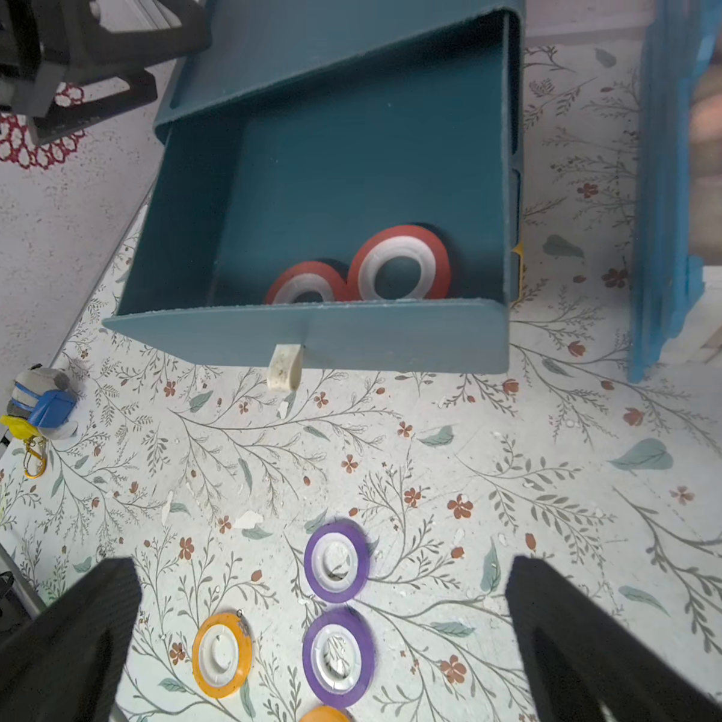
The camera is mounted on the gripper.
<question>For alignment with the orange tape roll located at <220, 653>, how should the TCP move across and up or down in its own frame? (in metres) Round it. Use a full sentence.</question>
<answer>The in-plane displacement from the gripper axis to the orange tape roll located at <220, 653> amounts to 0.09 m to the left and 0.28 m down.</answer>
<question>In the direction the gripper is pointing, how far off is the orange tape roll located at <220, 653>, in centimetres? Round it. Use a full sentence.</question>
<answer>The orange tape roll located at <220, 653> lies ahead of the gripper tips, along the gripper axis, by 14 cm.</answer>
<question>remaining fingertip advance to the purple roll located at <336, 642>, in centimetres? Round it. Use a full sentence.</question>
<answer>In the pointing direction, the distance still to close between the jaws and the purple roll located at <336, 642> is 12 cm.</answer>
